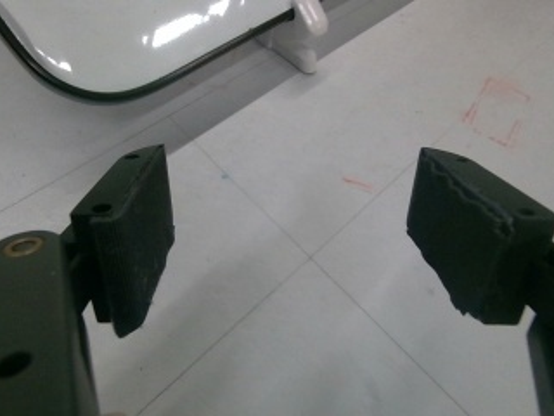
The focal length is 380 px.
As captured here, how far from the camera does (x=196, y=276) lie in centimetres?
13.8

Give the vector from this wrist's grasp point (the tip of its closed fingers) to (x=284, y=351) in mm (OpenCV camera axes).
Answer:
(0, 53, 20)

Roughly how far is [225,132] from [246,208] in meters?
0.041

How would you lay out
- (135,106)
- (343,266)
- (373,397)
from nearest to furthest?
(373,397)
(343,266)
(135,106)

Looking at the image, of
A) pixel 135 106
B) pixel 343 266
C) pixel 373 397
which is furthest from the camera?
pixel 135 106

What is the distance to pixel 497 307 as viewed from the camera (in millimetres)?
80

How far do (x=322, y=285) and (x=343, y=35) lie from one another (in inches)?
5.85

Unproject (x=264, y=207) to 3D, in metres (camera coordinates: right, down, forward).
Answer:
(-0.005, 0.000, 0.155)

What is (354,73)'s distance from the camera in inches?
7.89

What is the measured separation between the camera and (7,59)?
0.598 feet

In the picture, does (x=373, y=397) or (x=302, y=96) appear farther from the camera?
(x=302, y=96)

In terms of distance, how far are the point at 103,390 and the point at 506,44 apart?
27.2 centimetres

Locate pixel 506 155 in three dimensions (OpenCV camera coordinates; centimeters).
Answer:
(11.1, -2.6, 18.4)

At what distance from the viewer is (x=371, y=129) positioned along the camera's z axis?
0.183 metres

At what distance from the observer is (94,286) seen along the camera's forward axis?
0.259ft

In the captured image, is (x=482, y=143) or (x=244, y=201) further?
(x=482, y=143)

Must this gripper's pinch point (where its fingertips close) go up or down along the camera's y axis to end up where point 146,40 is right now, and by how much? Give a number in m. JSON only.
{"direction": "up", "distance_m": 0.058}

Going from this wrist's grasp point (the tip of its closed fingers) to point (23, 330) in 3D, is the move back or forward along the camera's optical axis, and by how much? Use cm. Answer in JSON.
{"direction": "back", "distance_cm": 5.2}

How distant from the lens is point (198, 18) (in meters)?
0.148

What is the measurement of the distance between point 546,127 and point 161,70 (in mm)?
192

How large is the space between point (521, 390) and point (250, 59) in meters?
0.186

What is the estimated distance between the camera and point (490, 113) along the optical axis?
0.197m

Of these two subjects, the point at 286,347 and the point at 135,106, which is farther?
the point at 135,106

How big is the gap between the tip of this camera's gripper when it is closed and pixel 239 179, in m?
0.056

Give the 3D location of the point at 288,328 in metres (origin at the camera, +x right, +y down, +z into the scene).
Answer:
(0.004, 0.042, 0.132)

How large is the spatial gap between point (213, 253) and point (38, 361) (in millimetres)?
92

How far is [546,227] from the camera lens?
0.072 meters
